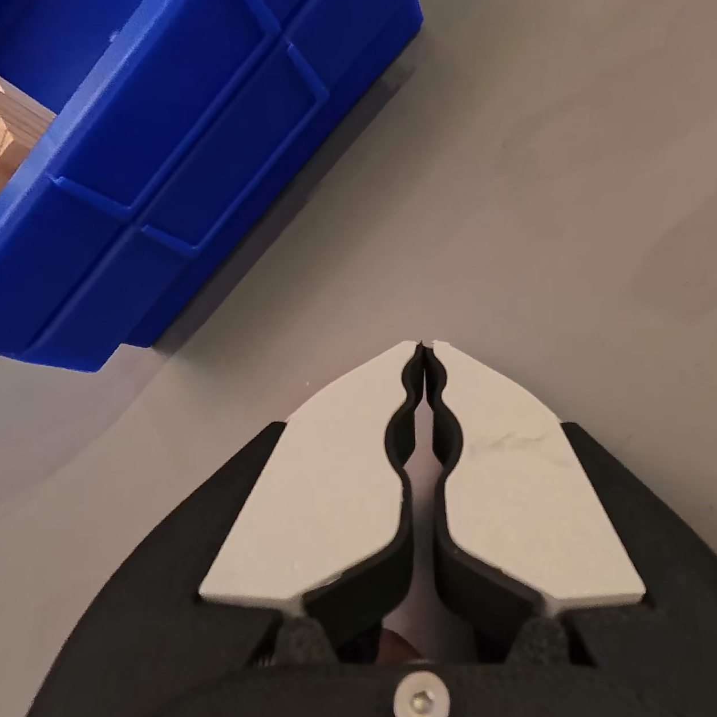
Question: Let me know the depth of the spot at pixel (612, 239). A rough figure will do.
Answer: about 13 centimetres

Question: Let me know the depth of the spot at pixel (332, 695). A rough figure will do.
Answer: about 5 centimetres

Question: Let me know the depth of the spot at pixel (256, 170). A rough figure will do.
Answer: about 18 centimetres

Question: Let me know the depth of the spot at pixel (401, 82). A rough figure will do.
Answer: about 19 centimetres

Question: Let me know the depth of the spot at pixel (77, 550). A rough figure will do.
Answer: about 22 centimetres

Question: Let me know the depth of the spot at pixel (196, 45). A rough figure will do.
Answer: about 15 centimetres

